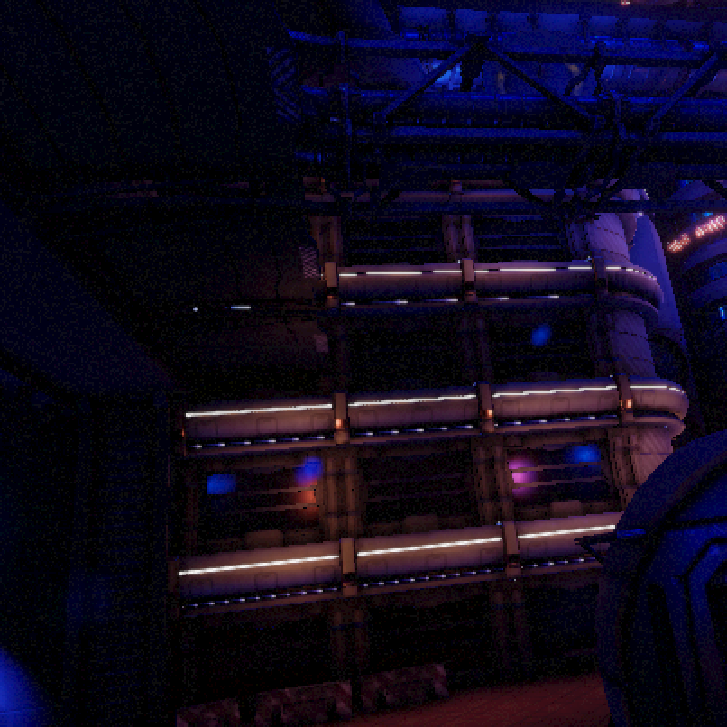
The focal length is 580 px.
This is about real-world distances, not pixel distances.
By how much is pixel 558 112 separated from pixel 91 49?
743cm

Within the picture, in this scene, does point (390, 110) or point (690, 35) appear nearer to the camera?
point (390, 110)

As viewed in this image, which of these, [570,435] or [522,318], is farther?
[522,318]

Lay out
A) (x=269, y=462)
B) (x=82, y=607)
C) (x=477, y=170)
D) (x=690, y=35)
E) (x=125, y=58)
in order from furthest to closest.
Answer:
1. (x=690, y=35)
2. (x=269, y=462)
3. (x=82, y=607)
4. (x=477, y=170)
5. (x=125, y=58)

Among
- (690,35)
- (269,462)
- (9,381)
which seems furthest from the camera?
(690,35)

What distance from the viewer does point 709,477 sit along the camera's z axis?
7.40 metres

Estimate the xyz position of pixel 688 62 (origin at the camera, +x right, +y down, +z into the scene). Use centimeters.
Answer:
(655, -602, 1110)

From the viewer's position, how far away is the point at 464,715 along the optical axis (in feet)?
44.6

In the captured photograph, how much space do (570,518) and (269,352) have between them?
35.6 ft

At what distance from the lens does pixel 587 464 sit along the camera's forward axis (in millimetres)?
19460

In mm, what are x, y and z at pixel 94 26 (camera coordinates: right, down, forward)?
(-3080, -3948, 7550)

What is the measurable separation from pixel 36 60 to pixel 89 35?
820 mm

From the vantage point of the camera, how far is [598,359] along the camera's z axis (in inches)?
802

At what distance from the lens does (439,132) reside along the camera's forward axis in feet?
33.6

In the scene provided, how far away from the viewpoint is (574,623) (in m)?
17.7

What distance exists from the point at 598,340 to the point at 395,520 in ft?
32.8

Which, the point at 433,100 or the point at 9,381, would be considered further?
the point at 9,381

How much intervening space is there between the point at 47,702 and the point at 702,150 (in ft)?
69.2

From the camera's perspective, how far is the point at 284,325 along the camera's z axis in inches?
624

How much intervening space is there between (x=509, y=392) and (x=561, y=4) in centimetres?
2737

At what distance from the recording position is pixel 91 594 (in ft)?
55.7

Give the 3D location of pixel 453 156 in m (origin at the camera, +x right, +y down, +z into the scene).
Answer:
(1.87, -4.10, 11.57)

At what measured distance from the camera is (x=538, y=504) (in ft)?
62.5
